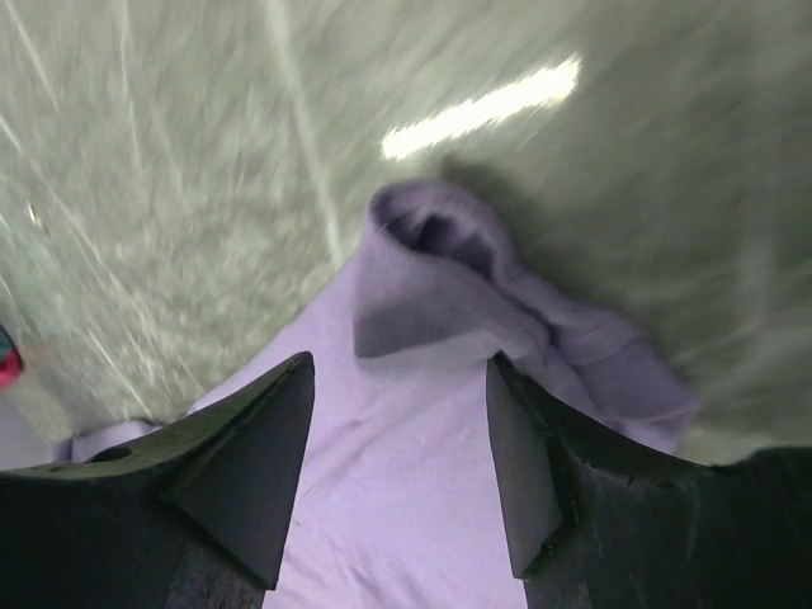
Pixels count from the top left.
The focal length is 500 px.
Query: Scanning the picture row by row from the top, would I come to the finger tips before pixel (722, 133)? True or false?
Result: False.
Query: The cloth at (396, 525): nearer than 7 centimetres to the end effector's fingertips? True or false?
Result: False.
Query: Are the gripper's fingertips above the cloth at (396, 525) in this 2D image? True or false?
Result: True.
